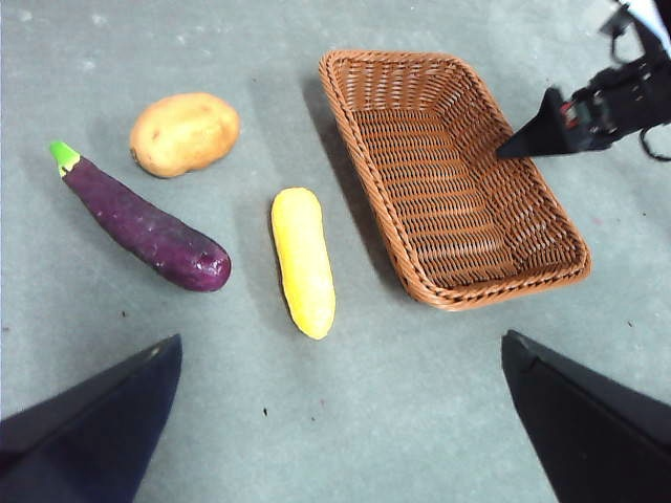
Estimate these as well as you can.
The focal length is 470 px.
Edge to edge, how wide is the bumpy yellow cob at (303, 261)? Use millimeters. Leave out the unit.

41

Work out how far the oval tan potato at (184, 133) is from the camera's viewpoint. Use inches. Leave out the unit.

15.2

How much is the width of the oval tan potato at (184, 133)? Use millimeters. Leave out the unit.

62

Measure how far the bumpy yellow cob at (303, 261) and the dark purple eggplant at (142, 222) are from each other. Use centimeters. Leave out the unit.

12.2

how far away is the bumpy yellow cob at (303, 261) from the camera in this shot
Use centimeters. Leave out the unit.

37.4

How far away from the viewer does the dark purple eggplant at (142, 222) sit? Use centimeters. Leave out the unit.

35.1

